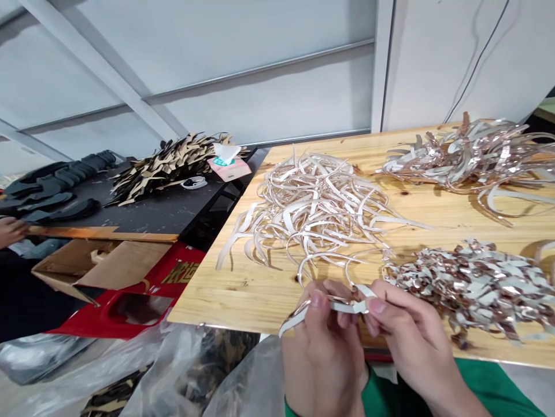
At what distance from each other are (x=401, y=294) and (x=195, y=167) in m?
0.757

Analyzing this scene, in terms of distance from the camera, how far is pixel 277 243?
0.388 metres

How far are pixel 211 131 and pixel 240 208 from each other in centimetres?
50.9

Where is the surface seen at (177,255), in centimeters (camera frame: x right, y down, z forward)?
(-35.8, 22.9, 73.5)

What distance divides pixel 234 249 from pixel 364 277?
0.266m

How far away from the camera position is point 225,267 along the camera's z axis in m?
0.383

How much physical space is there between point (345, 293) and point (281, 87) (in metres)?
0.861

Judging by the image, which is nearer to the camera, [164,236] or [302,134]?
[164,236]

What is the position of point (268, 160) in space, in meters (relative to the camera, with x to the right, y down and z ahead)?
(-0.028, -0.238, 0.694)

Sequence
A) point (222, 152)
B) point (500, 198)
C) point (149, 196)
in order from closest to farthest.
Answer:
1. point (500, 198)
2. point (222, 152)
3. point (149, 196)

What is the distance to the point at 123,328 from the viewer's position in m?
0.887

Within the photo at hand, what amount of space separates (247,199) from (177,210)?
0.649 ft

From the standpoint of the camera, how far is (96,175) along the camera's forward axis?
41.55 inches

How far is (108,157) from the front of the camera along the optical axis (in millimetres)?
1159

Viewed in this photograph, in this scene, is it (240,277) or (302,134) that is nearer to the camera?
(240,277)

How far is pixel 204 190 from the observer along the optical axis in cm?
62.0

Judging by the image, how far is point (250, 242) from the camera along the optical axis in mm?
384

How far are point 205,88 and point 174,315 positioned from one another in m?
0.928

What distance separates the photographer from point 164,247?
62.9cm

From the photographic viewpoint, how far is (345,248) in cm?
32.1

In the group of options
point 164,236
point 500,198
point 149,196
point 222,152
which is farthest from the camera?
point 149,196

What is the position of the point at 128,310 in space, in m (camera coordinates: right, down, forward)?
(-0.899, 0.838, 1.282)

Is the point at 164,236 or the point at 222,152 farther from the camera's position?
the point at 222,152
